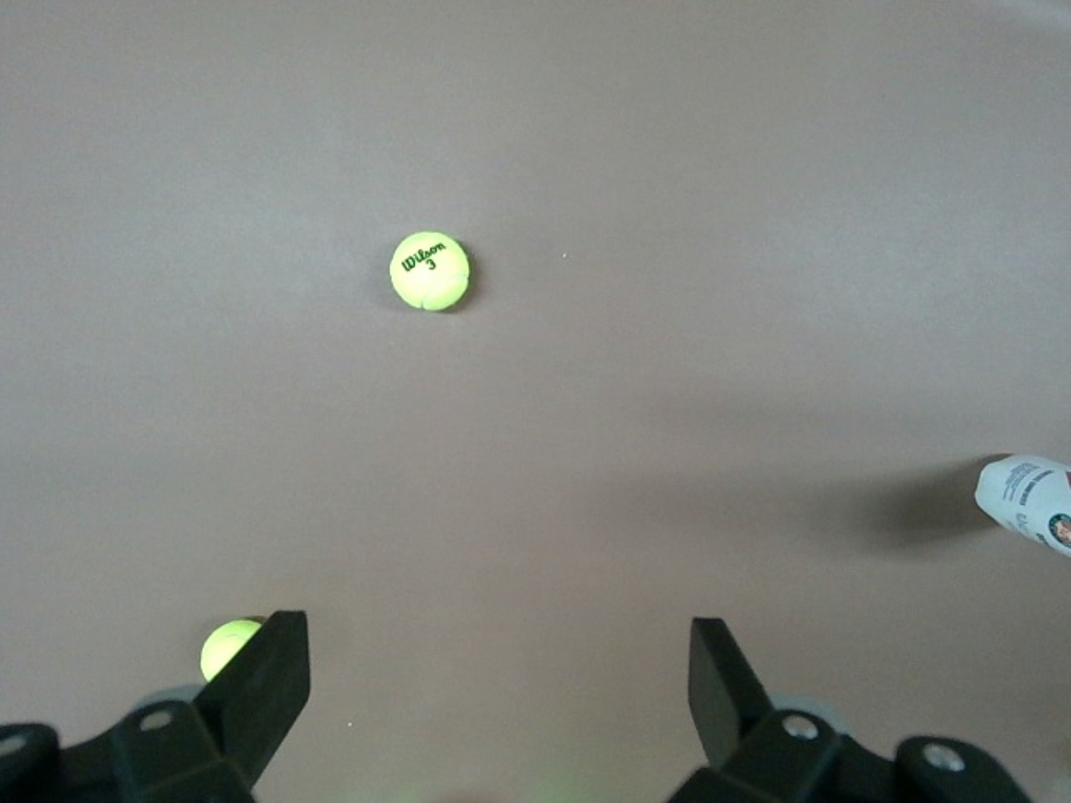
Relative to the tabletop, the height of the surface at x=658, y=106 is 0.0 inches.
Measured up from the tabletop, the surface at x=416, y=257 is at 2.3 inches.
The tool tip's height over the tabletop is 18.5 inches.
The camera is 24.5 inches above the tabletop.
